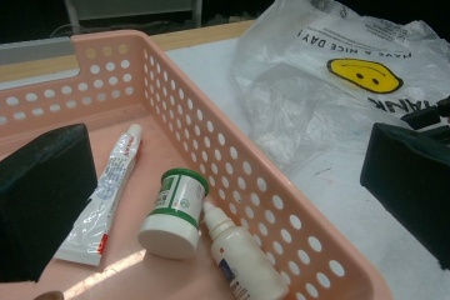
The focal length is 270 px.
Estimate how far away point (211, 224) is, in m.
0.196
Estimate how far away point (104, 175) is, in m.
0.221
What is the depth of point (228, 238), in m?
0.182
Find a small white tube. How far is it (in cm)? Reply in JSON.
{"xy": [81, 249], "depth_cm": 18.5}
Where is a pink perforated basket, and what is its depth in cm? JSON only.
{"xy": [129, 88], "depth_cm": 29.4}
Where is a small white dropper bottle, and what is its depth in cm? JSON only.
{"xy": [253, 276], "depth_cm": 16.5}
